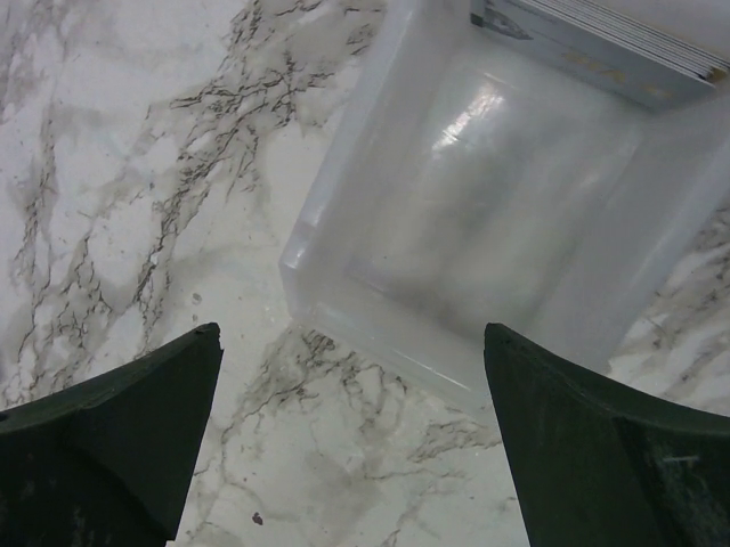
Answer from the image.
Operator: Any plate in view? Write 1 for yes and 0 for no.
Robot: 0
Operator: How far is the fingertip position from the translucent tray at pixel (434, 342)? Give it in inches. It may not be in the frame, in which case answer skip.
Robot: It measures 4.3 inches.
